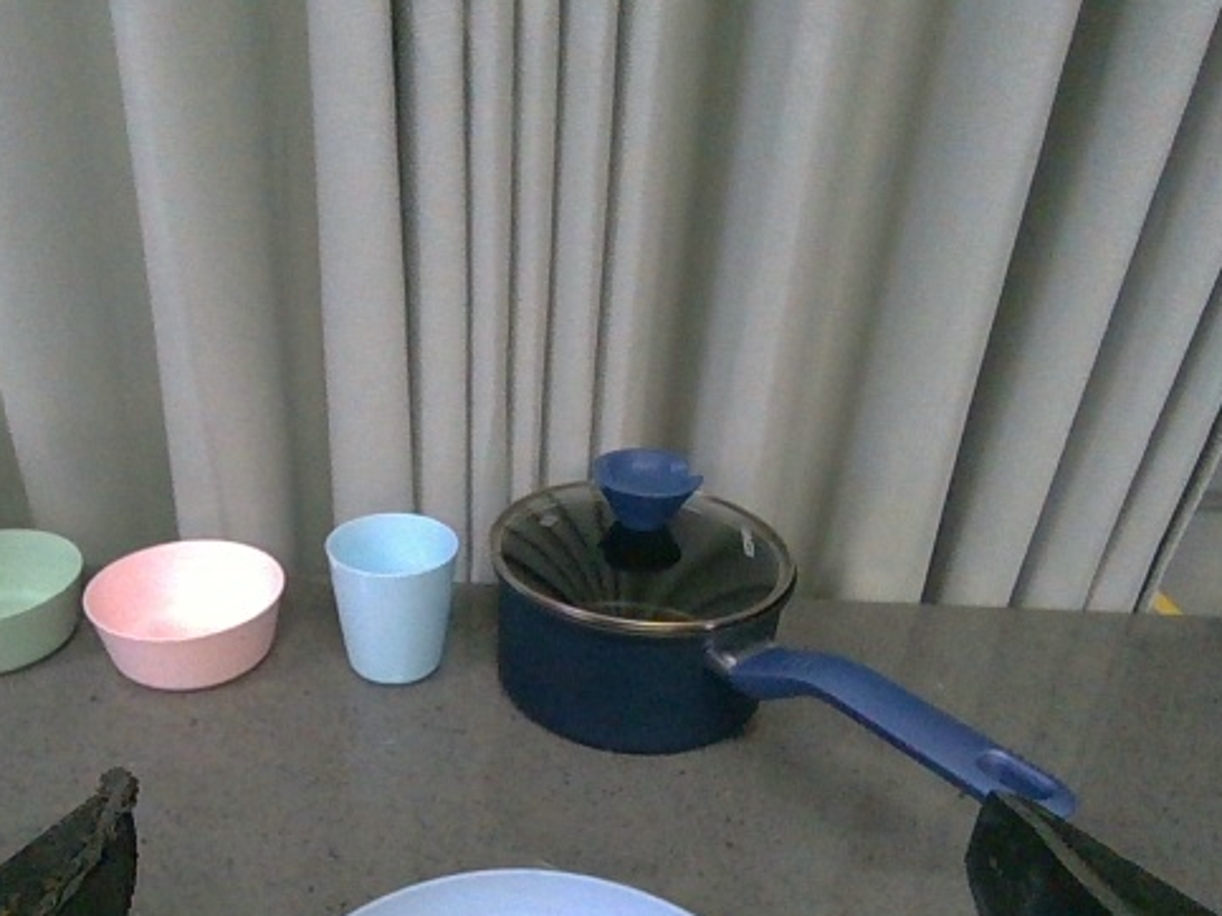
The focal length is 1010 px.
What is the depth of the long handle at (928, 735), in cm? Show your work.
Actual size ≈ 15.7 cm
Edges: (744, 653), (1077, 802)
Size in pixels = √((1077 − 744)² + (802 − 653)²) = 365 px
Distance = focal length × actual size / size in pixels = 1010 × 15.7 / 365 = 43.4 cm
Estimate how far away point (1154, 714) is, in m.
0.580
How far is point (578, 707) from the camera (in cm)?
53.6
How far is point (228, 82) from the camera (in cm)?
54.9
